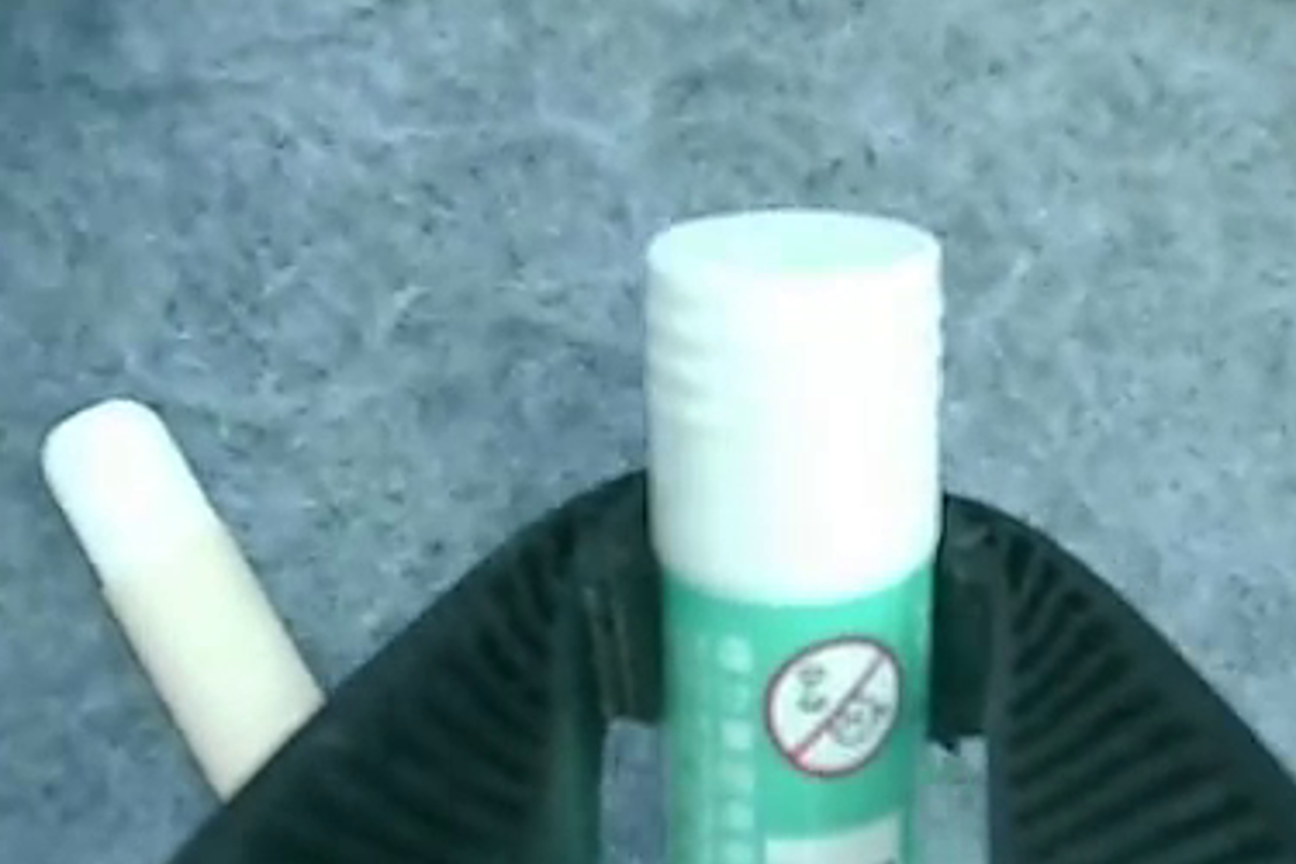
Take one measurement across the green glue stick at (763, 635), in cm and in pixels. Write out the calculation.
Actual size ≈ 1.9 cm
Opposite edges: (668, 635), (927, 635)
Size in pixels = 927 − 668 = 259 px
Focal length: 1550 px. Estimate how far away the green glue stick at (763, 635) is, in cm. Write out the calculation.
Depth = focal length × actual size ÷ size in pixels = 1550 × 1.9 ÷ 259 = 11.4 cm
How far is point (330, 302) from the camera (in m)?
0.156
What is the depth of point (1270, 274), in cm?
15.8
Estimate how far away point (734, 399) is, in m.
0.111
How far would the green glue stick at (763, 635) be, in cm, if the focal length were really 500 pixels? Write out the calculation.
Depth = focal length × actual size ÷ size in pixels = 500 × 1.9 ÷ 259 = 3.7 cm
